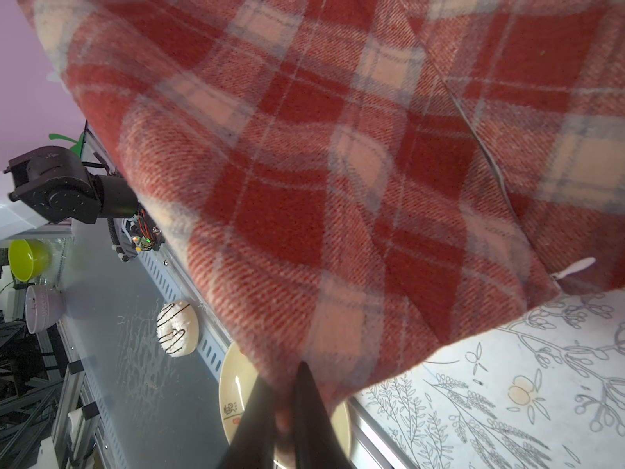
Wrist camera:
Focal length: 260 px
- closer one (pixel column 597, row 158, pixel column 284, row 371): pixel column 284, row 371
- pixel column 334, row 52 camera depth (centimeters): 17.4
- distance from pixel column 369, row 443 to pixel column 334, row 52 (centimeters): 28.6
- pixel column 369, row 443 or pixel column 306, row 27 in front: pixel column 306, row 27
